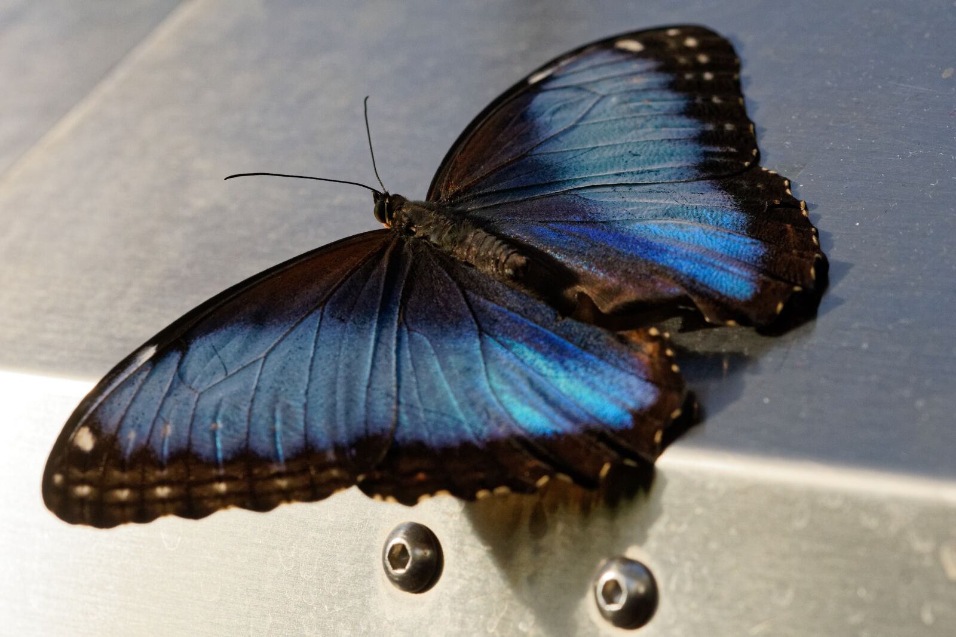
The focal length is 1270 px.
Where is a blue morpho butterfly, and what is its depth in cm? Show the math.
Pixel: (468, 307)
Endpoints: (60, 513), (754, 163)
Apparent span = sqrt((754 - 60)**2 + (513 - 163)**2) = 777 px
Actual span ~ 11.3 cm
Depth = focal length * actual span / apparent span = 1270 * 11.3 / 777 = 18.5 cm
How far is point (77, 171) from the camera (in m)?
0.267
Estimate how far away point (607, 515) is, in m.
0.171
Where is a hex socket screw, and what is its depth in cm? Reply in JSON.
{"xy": [412, 558], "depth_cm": 17.8}
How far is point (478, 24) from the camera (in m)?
0.270
